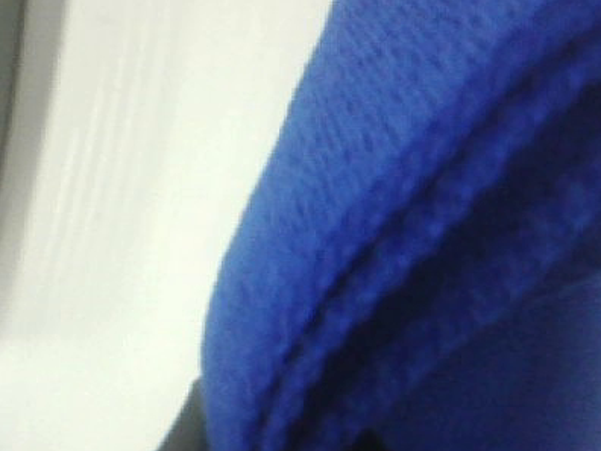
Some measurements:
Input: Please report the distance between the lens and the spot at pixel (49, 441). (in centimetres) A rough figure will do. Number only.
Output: 44
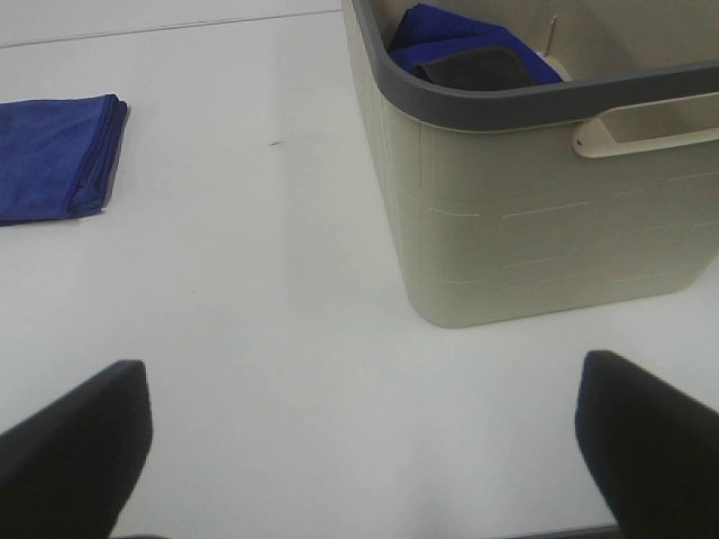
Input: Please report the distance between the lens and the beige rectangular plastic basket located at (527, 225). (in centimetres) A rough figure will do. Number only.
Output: 31
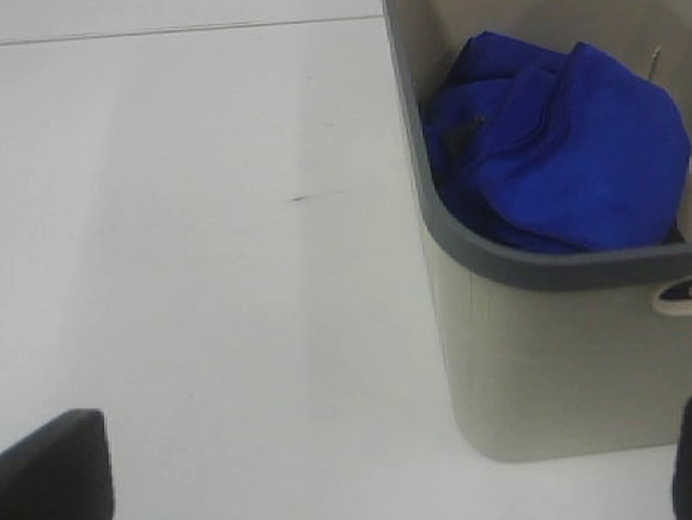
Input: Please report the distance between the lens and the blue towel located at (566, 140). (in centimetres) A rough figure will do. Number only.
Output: 48
